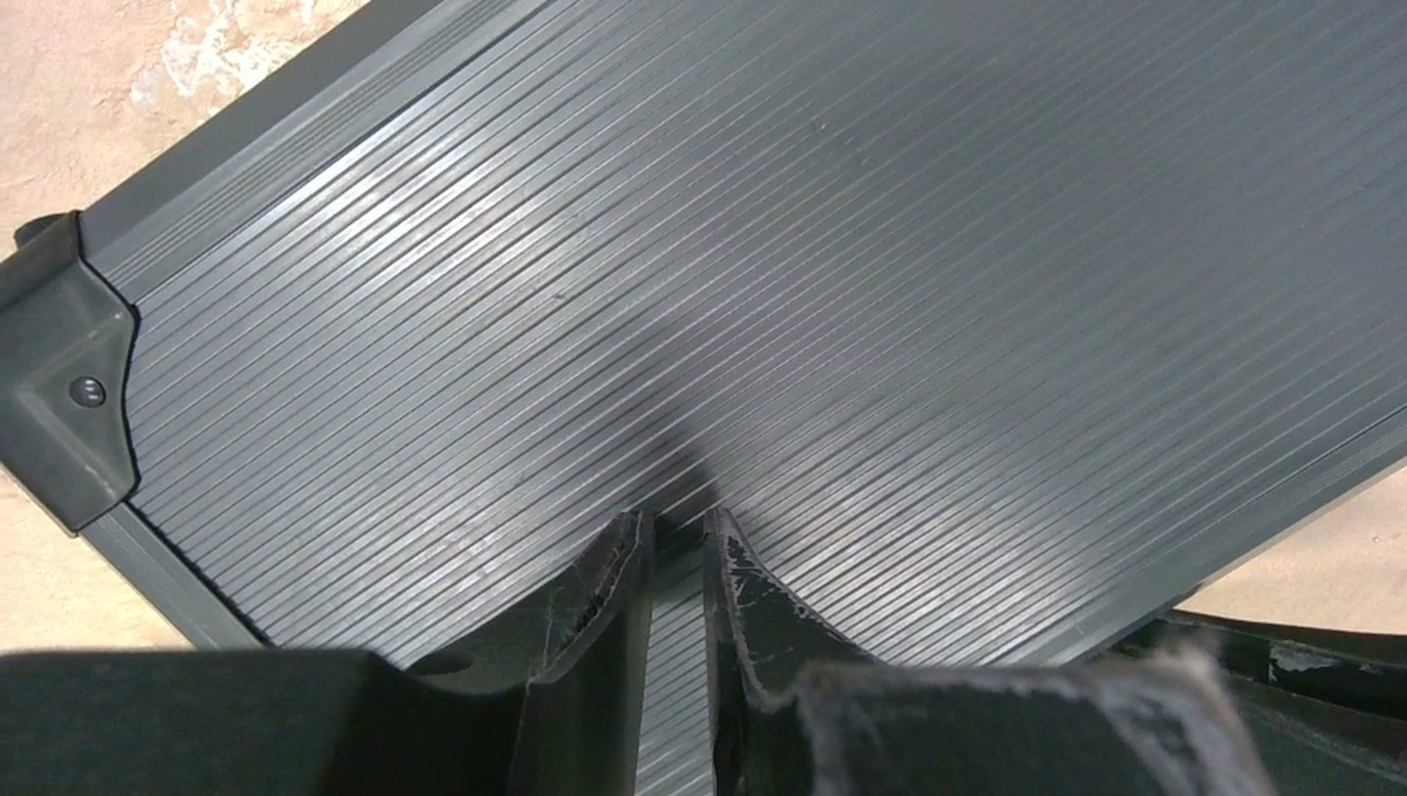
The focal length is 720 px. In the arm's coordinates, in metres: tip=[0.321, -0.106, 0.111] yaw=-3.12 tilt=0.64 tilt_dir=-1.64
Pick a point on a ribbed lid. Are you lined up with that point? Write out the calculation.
Ribbed lid: pixel (830, 249)
Going straight down, the gripper lands at: (676, 519)
Error right in the picture ~ 0.031 m
Error up in the picture ~ 0.055 m
Picture right, in the arm's axes = (cos(yaw), sin(yaw)) = (cos(-3.12), sin(-3.12)) = (-1.000, -0.022)
Picture up, in the arm's axes = (-sin(yaw), cos(yaw)) = (0.022, -1.000)
Move = error right * picture right + error up * picture up = 0.031 * (-1.000, -0.022) + 0.055 * (0.022, -1.000) = (-0.030, -0.056) m
Goal = tip + move = (0.321, -0.106) + (-0.030, -0.056) = (0.291, -0.162) m
Length of the move = sqrt((-0.030)**2 + (-0.056)**2) = 0.064 m
Lined up (within 0.02 m)? 0.064 >= 0.02, so no
